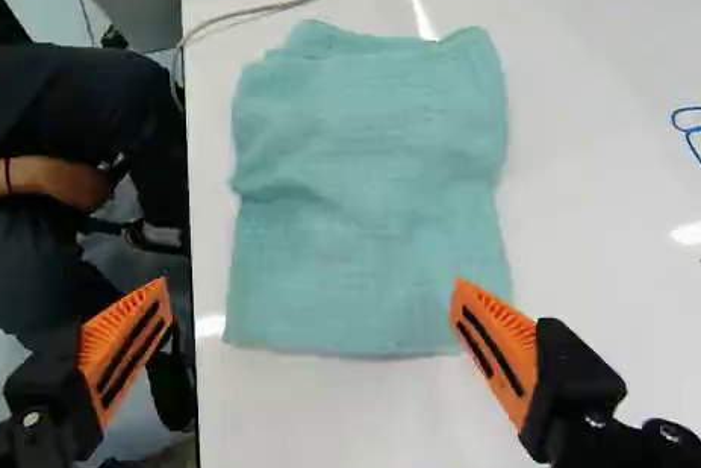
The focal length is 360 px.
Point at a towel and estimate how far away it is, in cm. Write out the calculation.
Location: (365, 196)
Edge pixels: (231, 185), (496, 194)
Apparent size = √((496 - 231)² + (194 - 185)²) = 265 px
Actual size ≈ 16.3 cm
Depth = focal length × actual size / apparent size = 360 × 16.3 / 265 = 22.1 cm
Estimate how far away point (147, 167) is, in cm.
66.3
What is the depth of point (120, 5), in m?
1.30
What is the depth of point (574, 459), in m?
0.09
